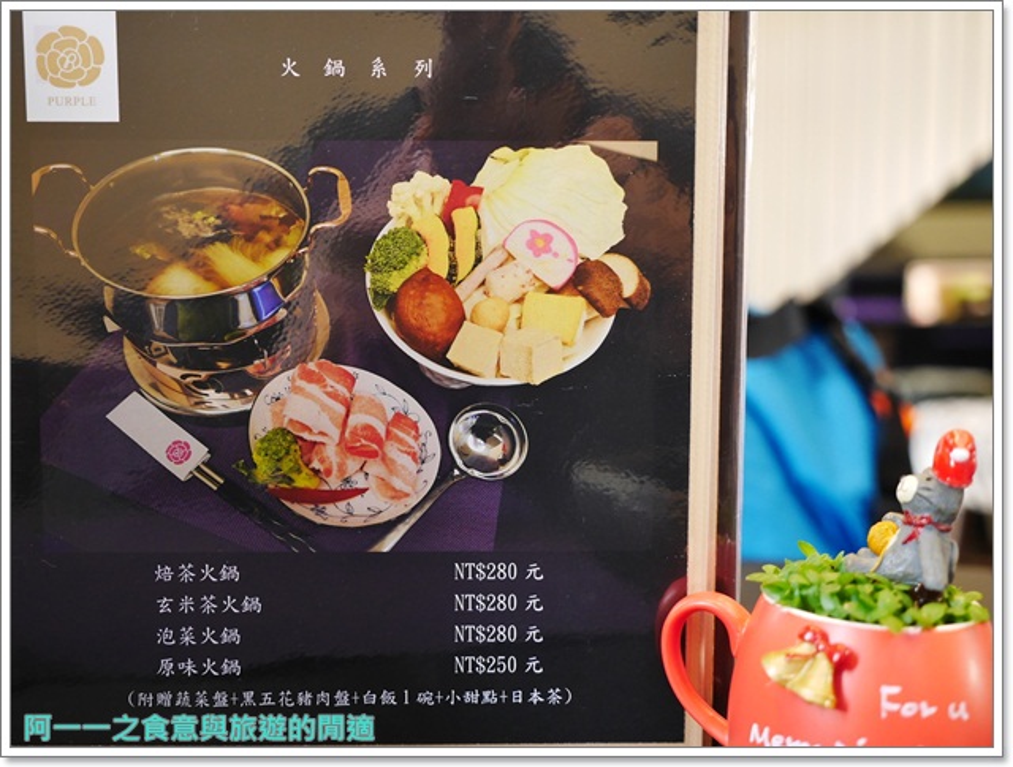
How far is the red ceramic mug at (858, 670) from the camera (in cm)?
40.9
